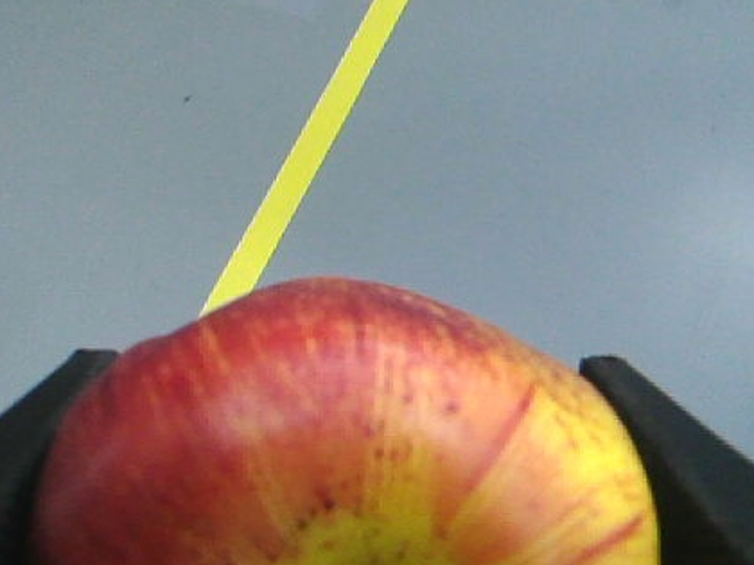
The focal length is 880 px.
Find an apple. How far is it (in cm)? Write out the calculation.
Location: (338, 467)
Edges: (45, 466), (640, 466)
Size in the image = 640 - 45 = 595 px
Actual size ~ 6.2 cm
Distance from the camera = focal length * actual size / size in the image = 880 * 6.2 / 595 = 9.2 cm
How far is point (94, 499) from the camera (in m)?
0.088
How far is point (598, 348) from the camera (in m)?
1.112
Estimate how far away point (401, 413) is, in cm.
8.9
